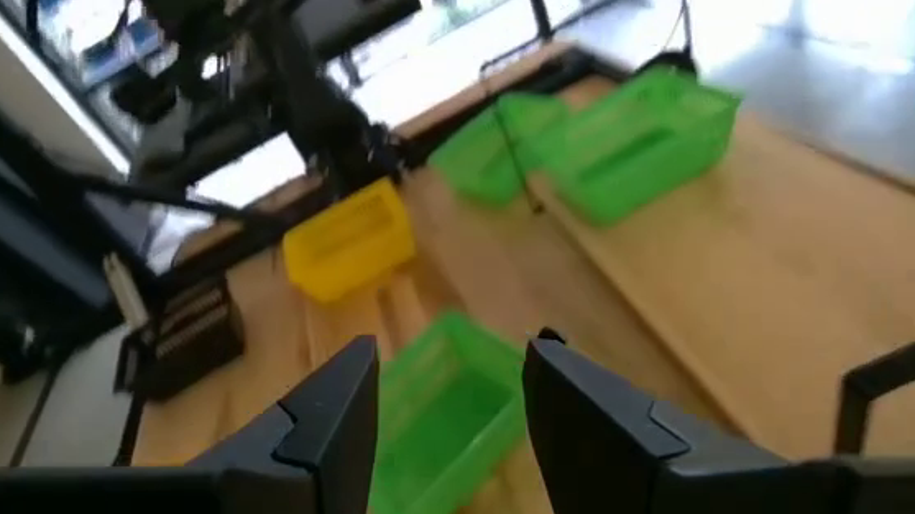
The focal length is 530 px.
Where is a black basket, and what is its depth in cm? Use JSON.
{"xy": [188, 342], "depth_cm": 65.3}
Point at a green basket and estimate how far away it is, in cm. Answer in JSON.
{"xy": [450, 380], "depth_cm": 46.5}
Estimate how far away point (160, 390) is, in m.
0.62
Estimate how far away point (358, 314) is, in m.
0.59
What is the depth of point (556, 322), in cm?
47.1
